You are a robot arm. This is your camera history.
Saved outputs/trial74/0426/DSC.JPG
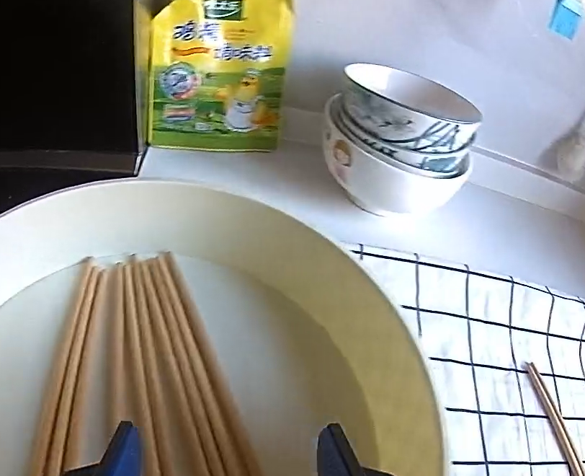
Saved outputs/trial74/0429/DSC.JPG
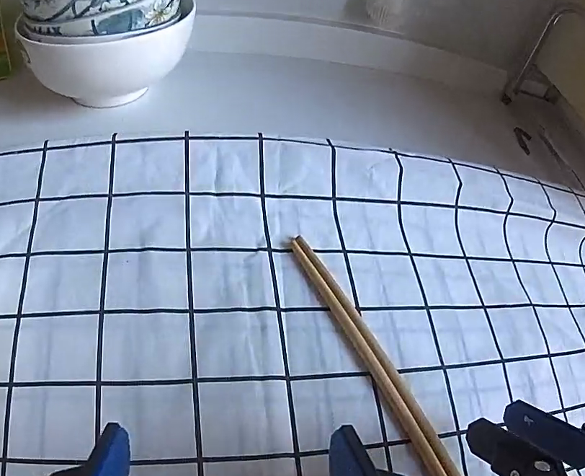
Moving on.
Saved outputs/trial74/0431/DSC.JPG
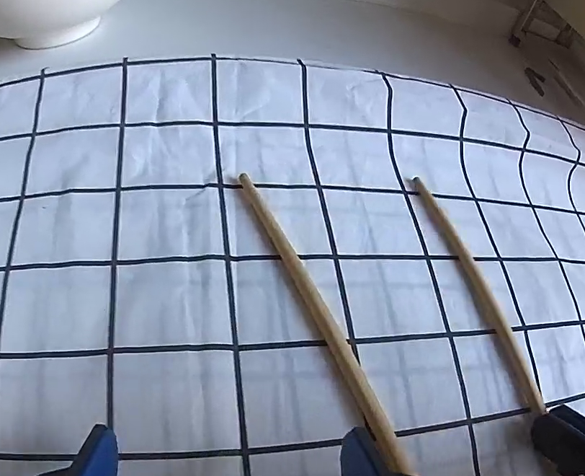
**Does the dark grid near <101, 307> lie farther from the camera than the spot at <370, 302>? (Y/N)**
N.

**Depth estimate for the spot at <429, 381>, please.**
16.9 centimeters.

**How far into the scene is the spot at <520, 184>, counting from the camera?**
25.5 centimeters.

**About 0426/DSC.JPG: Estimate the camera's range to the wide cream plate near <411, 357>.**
21.4 centimeters.

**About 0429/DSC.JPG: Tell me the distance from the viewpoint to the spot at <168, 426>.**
18.2 centimeters.

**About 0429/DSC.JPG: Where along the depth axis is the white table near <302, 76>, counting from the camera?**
40.1 centimeters.

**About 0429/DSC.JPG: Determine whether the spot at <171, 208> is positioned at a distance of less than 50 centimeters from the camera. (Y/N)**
Y.

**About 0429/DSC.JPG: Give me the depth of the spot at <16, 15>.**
30.9 centimeters.

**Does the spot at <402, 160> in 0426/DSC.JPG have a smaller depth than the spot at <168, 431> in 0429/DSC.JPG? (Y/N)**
N.

